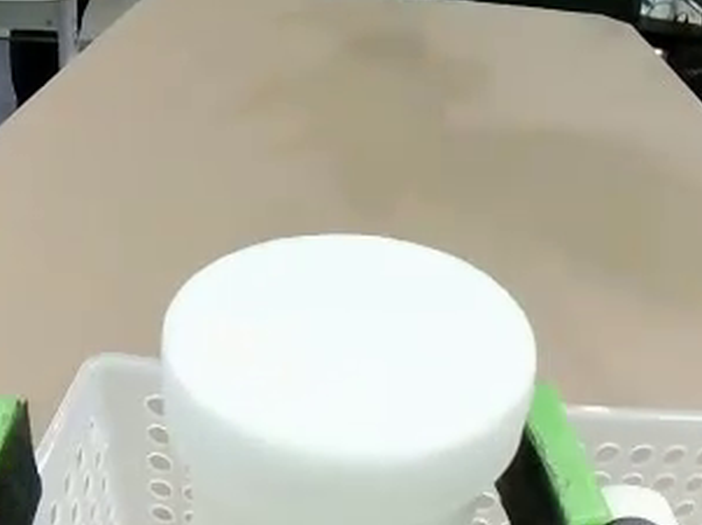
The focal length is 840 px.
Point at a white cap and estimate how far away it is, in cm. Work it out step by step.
Pixel: (348, 372)
Opposite edges: (164, 386), (530, 386)
Apparent span = 530 − 164 = 366 px
Real span ≈ 4.6 cm
Depth = focal length × real span ÷ apparent span = 840 × 4.6 ÷ 366 = 10.6 cm
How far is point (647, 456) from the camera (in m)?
0.238
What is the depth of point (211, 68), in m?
0.750
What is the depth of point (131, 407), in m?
0.256
